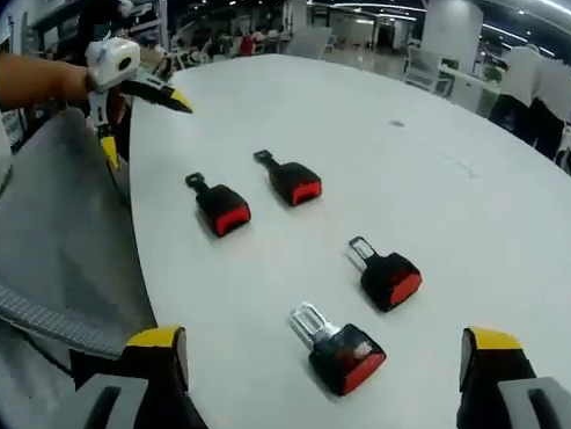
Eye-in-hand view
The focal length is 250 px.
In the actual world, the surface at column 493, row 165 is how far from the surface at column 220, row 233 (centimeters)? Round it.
69 cm
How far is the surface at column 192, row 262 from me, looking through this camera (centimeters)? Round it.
27 cm
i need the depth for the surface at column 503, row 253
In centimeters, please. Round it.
26 cm
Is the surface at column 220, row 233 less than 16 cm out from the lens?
Nope
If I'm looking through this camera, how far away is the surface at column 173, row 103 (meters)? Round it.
0.32 m
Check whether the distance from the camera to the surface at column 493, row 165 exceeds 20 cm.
Yep
